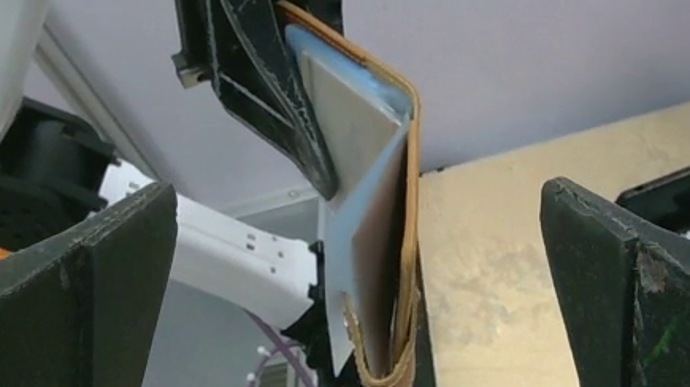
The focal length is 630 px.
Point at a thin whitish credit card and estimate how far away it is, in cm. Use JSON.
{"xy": [362, 113], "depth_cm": 23.8}
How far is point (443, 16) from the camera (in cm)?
71.7
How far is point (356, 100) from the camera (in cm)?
23.8
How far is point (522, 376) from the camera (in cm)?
57.2
